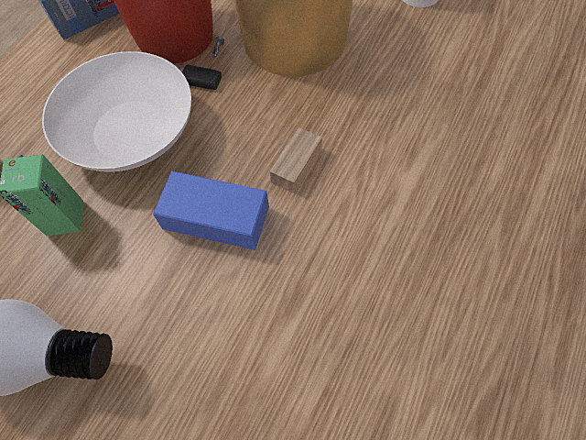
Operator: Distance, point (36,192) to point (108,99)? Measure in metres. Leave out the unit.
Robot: 0.12
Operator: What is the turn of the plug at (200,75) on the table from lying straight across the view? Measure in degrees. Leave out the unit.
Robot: 15
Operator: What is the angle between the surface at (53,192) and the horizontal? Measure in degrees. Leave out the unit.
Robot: 90
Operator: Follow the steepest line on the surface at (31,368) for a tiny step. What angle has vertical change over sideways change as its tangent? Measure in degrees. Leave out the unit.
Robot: 52
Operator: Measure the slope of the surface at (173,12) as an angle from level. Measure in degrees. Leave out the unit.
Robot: 89
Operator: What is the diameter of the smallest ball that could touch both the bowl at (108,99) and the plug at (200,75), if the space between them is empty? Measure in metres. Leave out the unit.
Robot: 0.02
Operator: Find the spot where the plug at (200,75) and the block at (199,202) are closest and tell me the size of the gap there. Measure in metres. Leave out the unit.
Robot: 0.09
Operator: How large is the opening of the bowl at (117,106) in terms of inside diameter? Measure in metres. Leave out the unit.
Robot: 0.10
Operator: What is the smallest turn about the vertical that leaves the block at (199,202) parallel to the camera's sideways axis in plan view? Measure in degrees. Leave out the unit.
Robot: 14
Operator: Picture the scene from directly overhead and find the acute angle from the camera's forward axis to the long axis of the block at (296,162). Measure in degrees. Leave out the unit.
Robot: 32
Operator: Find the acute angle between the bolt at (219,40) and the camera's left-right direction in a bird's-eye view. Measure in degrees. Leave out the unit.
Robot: 78
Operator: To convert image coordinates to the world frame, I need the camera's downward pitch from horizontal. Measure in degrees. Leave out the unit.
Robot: 63
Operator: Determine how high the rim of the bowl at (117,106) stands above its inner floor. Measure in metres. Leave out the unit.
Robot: 0.03
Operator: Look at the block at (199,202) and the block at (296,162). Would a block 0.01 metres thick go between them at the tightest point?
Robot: Yes
